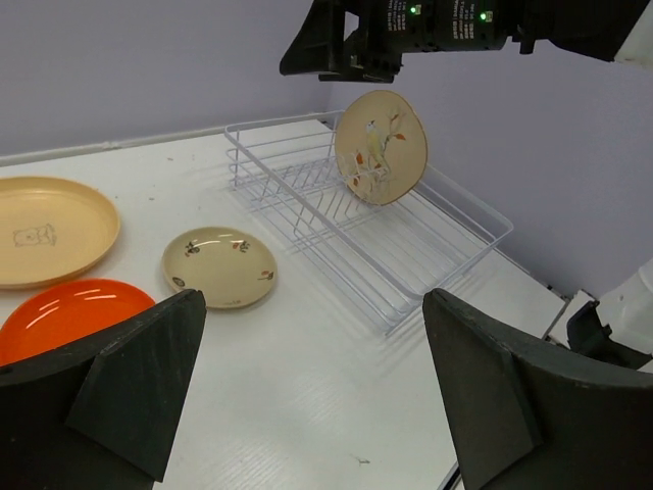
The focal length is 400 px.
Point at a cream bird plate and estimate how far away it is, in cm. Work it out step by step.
Position in the image: (382, 147)
Opposite edges: (353, 104), (408, 191)
Span in the image = sqrt((408 - 353)^2 + (191 - 104)^2) = 103 px
True span ≈ 19.5 cm
Distance from the camera = focal length * true span / span in the image = 400 * 19.5 / 103 = 75.7 cm
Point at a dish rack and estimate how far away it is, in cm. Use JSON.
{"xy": [411, 232], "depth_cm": 75.6}
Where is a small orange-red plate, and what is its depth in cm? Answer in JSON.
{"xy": [73, 310], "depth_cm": 43.4}
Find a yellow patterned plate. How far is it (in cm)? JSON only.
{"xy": [59, 225], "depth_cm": 51.8}
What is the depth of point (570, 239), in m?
0.751
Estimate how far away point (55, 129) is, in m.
0.627
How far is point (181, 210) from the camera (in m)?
0.610
